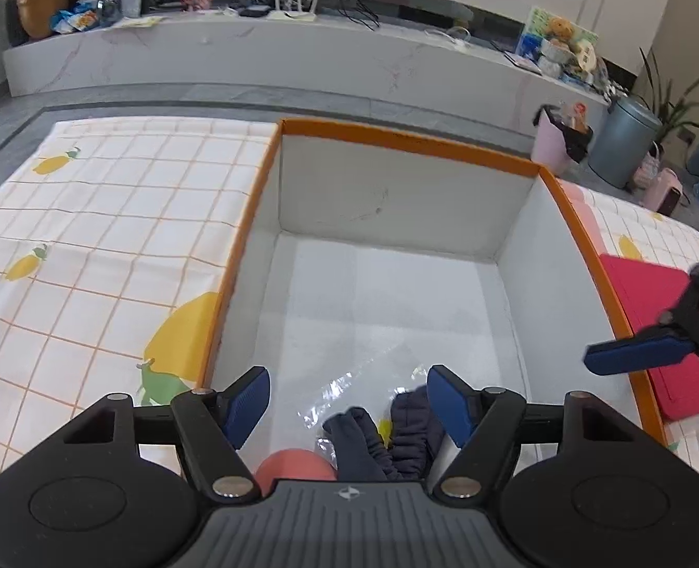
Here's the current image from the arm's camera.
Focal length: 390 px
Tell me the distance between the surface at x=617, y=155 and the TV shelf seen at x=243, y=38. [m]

Roughly 1.699 m.

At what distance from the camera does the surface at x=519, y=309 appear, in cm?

Roughly 30.4 cm.

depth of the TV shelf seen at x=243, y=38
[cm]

Roughly 132.2 cm.

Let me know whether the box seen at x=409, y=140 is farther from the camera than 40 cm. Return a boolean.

False

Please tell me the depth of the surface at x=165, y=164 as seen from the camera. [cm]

Roughly 38.7 cm.

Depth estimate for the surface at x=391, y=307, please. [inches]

Roughly 12.0 in.

